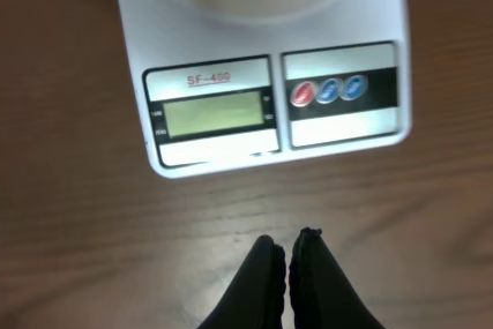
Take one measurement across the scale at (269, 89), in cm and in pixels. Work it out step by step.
True size ≈ 15.2 cm
Opposite edges: (127, 48), (408, 25)
Size in pixels = √((408 - 127)² + (48 - 25)²) = 282 px
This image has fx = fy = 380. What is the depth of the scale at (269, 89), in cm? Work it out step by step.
Distance from the camera = focal length · true size / size in pixels = 380 · 15.2 / 282 = 20.5 cm
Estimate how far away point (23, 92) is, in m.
0.21
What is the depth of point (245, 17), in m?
0.19
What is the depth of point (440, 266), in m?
0.26
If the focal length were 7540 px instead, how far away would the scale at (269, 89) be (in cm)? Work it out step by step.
Distance from the camera = focal length · true size / size in pixels = 7540 · 15.2 / 282 = 406.4 cm
